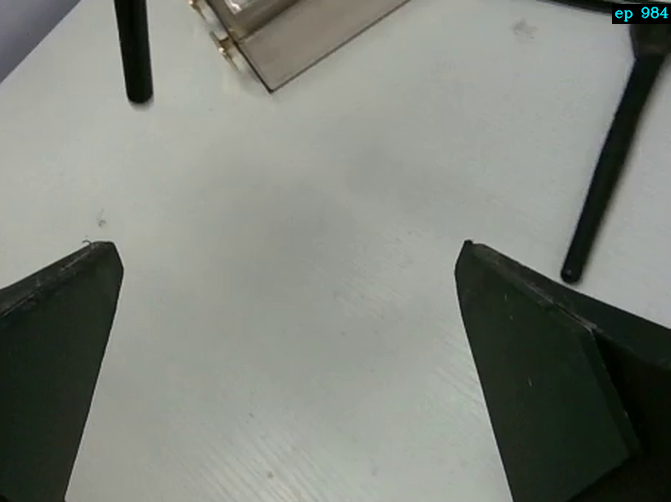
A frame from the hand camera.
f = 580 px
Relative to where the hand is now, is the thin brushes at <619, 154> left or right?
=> right
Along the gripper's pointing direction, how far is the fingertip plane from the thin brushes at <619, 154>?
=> 141 mm
